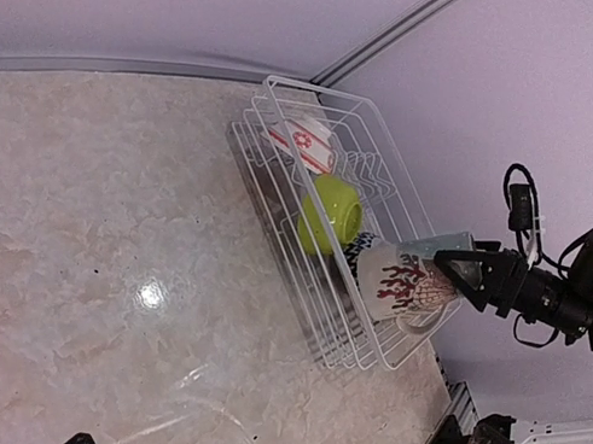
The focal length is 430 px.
How far from the camera would you say the point at (116, 323) is, in cm? Answer in JSON. -> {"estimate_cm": 37.7}
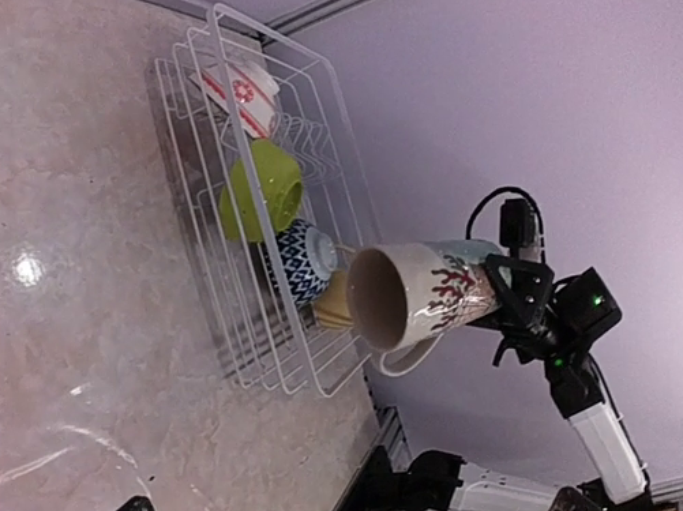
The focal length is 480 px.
How far from the camera would you say the point at (476, 10) is, in cm? Answer in JSON. -> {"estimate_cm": 69.7}
